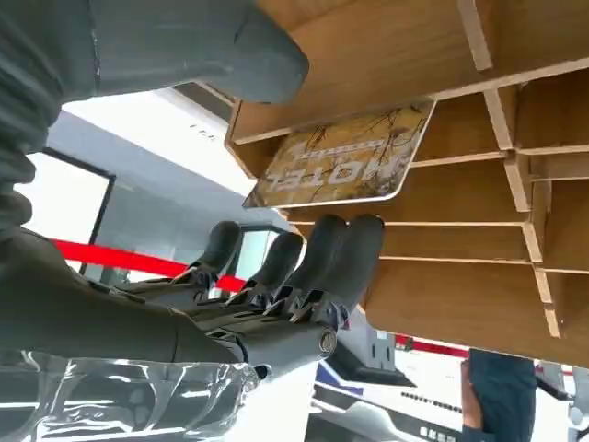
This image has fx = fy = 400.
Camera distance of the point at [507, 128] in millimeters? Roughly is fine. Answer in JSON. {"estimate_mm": 108}
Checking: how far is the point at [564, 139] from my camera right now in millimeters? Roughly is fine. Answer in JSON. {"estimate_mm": 106}
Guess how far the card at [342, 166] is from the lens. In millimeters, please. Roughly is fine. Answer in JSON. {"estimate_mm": 113}
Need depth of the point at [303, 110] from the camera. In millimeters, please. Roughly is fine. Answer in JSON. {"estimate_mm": 142}
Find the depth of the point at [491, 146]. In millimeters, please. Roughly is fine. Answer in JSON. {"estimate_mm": 118}
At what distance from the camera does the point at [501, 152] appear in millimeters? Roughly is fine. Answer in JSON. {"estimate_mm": 116}
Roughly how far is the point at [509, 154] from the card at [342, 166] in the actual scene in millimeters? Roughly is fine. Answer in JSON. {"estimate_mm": 50}
